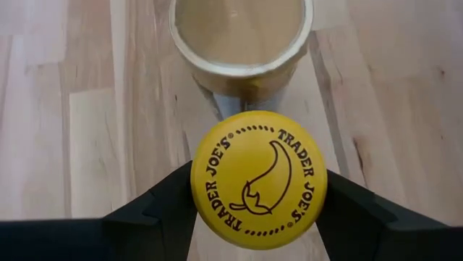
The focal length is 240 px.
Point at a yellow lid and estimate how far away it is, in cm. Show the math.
Pixel: (258, 180)
Endpoints: (233, 243), (284, 116)
Apparent size = sqrt((284 - 233)**2 + (243 - 116)**2) = 137 px
Real size ~ 4.7 cm
Distance = focal length * real size / apparent size = 240 * 4.7 / 137 = 8.2 cm
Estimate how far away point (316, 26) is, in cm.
21.1
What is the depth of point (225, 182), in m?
0.079
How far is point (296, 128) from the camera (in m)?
0.083
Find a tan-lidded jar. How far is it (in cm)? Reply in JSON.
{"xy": [242, 32], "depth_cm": 9.4}
